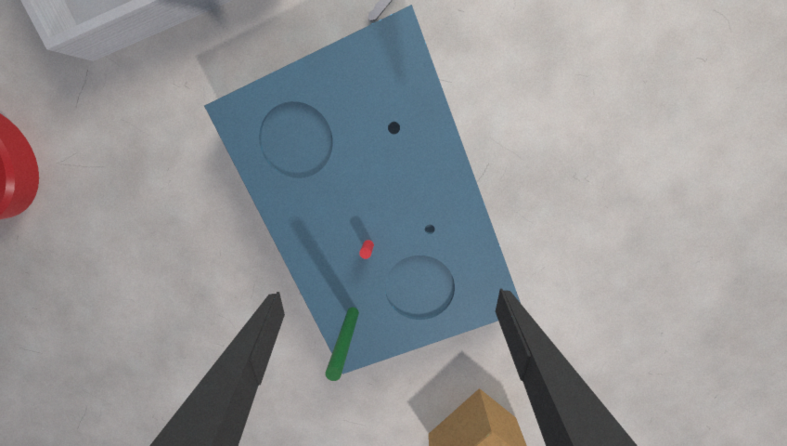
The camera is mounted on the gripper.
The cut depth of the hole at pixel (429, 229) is 0.4 cm.
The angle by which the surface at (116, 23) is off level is 89°.
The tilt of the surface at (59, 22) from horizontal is 90°.
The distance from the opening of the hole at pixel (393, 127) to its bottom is 0.8 cm.
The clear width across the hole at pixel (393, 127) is 0.8 cm.
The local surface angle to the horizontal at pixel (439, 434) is 90°.
